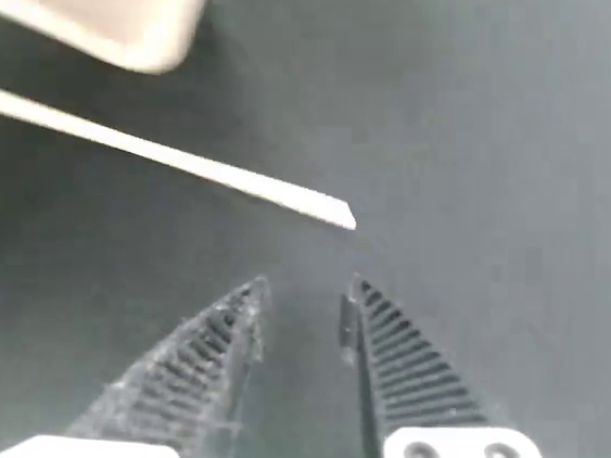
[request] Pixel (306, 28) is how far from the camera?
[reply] Roughly 0.219 meters
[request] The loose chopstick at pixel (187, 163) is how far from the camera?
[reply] Roughly 0.183 meters
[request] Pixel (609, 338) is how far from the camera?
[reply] Roughly 0.263 meters
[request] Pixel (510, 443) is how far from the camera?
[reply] Roughly 0.078 meters
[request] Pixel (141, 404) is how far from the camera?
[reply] Roughly 0.088 meters
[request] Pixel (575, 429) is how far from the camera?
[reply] Roughly 0.240 meters
